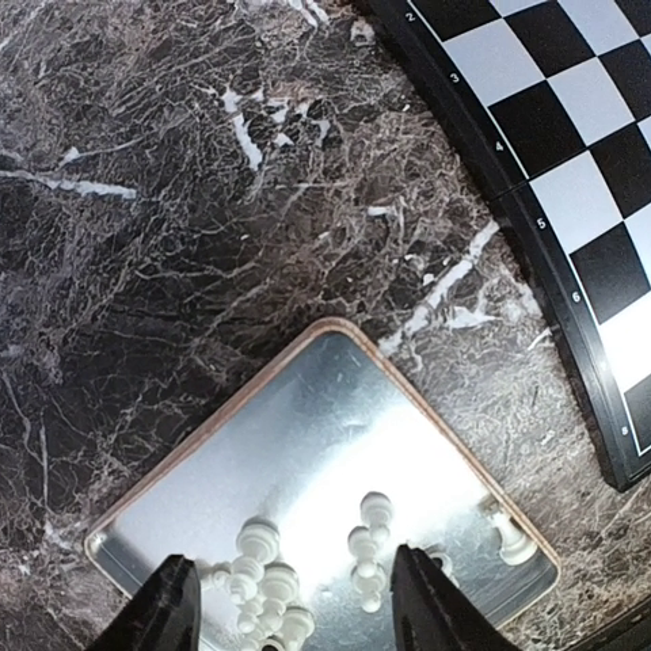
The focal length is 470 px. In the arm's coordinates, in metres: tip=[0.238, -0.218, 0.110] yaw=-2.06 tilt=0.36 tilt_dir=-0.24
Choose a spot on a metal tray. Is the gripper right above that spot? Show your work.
Metal tray: pixel (328, 427)
Going straight down, the gripper lands at: (317, 441)
Offset right in the picture ≈ 0.005 m
Offset up in the picture ≈ 0.006 m
Picture right, in the arm's axes = (cos(yaw), sin(yaw)) = (cos(-2.06), sin(-2.06)) = (-0.470, -0.883)
Picture up, in the arm's axes = (-sin(yaw), cos(yaw)) = (0.883, -0.470)
Move = offset right × picture right + offset up × picture up = 0.005 × (-0.470, -0.883) + 0.006 × (0.883, -0.470) = (0.003, -0.007) m
New position = tip + move = (0.238, -0.218) + (0.003, -0.007) = (0.241, -0.225) m
Distance to move = √(0.003² + (-0.007)²) = 0.008 m
Lined up (within 0.02 m)? 0.008 < 0.02, so yes
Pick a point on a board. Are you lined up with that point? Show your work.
Board: pixel (585, 111)
Going straight down, the gripper lands at: (317, 441)
Offset right in the picture ≈ 0.115 m
Offset up in the picture ≈ 0.134 m
Picture right, in the arm's axes = (cos(yaw), sin(yaw)) = (cos(-2.06), sin(-2.06)) = (-0.470, -0.883)
Picture up, in the arm's axes = (-sin(yaw), cos(yaw)) = (0.883, -0.470)
Move = offset right × picture right + offset up × picture up = 0.115 × (-0.470, -0.883) + 0.134 × (0.883, -0.470) = (0.064, -0.165) m
New position = tip + move = (0.238, -0.218) + (0.064, -0.165) = (0.302, -0.383) m
Distance to move = √(0.064² + (-0.165)²) = 0.177 m
Lined up (within 0.02 m)? 0.177 ≥ 0.02, so no
